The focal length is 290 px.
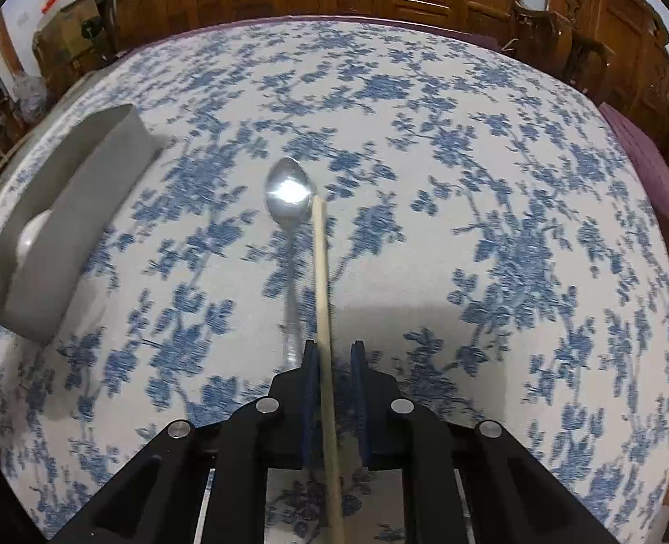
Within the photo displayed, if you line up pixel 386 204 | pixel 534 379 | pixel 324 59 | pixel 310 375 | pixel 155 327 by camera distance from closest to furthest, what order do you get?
pixel 310 375
pixel 534 379
pixel 155 327
pixel 386 204
pixel 324 59

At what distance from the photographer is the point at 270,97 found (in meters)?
0.24

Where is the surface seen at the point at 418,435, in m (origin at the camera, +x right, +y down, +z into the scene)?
(0.022, 0.042, 0.063)

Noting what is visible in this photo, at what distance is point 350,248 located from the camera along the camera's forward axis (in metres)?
0.15

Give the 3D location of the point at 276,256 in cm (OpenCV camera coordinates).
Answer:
(-3.1, -0.9, 15.5)

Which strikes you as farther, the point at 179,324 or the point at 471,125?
the point at 471,125

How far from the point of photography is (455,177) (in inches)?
7.06

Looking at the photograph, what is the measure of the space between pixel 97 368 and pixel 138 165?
16.5 centimetres

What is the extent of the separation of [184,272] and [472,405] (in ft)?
0.56

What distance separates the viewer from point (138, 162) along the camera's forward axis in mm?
190

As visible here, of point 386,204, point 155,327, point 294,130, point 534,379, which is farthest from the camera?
point 294,130

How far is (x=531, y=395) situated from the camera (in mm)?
113

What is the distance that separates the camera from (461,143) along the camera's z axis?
0.20 meters

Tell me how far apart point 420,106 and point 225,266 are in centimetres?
21.5

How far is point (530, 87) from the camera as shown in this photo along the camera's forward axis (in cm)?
27.1

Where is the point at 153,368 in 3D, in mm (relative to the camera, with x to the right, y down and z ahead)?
(-98, 51, 127)

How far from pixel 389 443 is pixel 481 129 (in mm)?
253

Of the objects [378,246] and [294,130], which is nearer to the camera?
[378,246]

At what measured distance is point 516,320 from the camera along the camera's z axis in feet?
0.43

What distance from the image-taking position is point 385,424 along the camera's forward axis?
0.07m

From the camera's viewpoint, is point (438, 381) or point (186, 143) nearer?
point (438, 381)

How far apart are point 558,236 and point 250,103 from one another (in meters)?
0.28

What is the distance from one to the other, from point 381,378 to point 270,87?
28.8 cm
